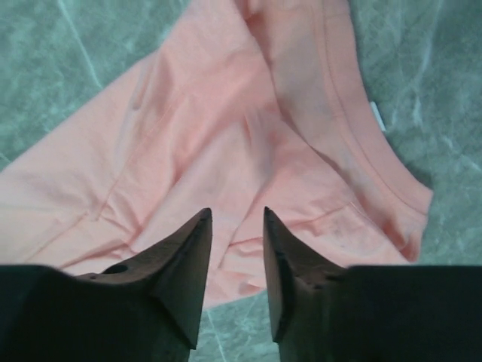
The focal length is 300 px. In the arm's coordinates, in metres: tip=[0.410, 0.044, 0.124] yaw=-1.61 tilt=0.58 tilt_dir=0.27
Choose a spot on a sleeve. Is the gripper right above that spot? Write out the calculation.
Sleeve: pixel (361, 173)
Going straight down, the gripper lands at: (267, 161)
Error right in the image: about 0.077 m
Error up in the image: about -0.008 m
Image right, in the arm's axes = (cos(yaw), sin(yaw)) = (cos(-1.61), sin(-1.61)) = (-0.039, -0.999)
Image up, in the arm's axes = (-sin(yaw), cos(yaw)) = (0.999, -0.039)
Move = error right * image right + error up * image up = 0.077 * (-0.039, -0.999) + (-0.008) * (0.999, -0.039) = (-0.011, -0.077) m
Goal = tip + move = (0.410, 0.044) + (-0.011, -0.077) = (0.399, -0.033) m
Length of the move = sqrt((-0.011)^2 + (-0.077)^2) = 0.078 m
Lined up (within 0.02 m)? 0.078 >= 0.02, so no
